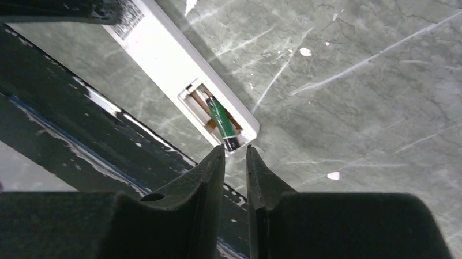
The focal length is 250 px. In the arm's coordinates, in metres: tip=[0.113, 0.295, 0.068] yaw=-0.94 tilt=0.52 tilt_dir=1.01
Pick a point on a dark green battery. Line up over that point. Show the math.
Dark green battery: pixel (218, 114)
Where the gripper would land: (248, 124)
Error right in the image ≈ -0.022 m
Error up in the image ≈ 0.007 m
Image right, in the arm's axes = (cos(yaw), sin(yaw)) = (cos(-0.94), sin(-0.94)) = (0.590, -0.808)
Image up, in the arm's axes = (-sin(yaw), cos(yaw)) = (0.808, 0.590)
Move = error right · image right + error up · image up = -0.022 · (0.590, -0.808) + 0.007 · (0.808, 0.590) = (-0.007, 0.022) m
Target = tip + move = (0.113, 0.295) + (-0.007, 0.022) = (0.106, 0.317) m
Distance to move = √((-0.007)² + 0.022²) = 0.023 m
Lined up already (within 0.02 m)? 0.023 ≥ 0.02, so no
